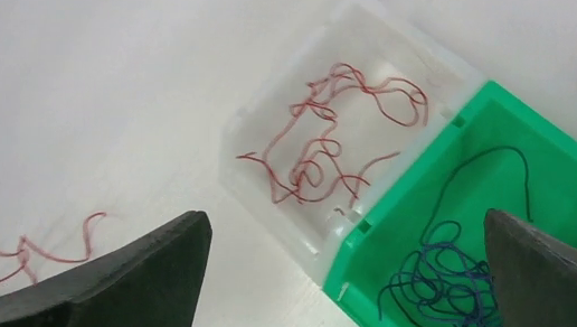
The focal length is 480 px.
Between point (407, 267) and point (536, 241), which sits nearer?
point (536, 241)

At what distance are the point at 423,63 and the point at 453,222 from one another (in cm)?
11.9

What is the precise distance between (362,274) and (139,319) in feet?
0.82

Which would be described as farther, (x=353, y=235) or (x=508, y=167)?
(x=508, y=167)

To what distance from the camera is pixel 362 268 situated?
0.33 metres

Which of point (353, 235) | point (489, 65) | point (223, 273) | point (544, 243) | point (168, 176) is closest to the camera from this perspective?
point (544, 243)

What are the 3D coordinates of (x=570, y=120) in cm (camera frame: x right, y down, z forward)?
(21.3, -3.3, 34.1)

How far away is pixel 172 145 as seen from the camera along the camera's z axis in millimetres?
456

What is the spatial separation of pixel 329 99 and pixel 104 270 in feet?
1.04

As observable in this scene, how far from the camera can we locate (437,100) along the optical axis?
0.37m

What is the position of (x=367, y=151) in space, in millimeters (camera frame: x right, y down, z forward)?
(64, -10, 388)

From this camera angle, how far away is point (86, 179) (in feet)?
1.57

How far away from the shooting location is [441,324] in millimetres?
335

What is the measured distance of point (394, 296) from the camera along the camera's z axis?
341 mm

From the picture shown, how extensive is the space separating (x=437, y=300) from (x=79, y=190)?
0.34 m

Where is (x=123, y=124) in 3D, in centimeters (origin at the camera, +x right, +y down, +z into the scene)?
(-15.5, -3.7, 48.1)

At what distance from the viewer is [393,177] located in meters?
0.30

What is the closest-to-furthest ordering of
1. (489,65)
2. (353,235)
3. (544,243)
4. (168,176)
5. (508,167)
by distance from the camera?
(544,243) < (353,235) < (508,167) < (489,65) < (168,176)

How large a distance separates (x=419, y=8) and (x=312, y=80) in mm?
124

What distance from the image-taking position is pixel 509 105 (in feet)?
0.93

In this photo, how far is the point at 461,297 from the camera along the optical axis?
0.33 meters

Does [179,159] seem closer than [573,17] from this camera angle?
No

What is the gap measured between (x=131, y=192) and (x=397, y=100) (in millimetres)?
253
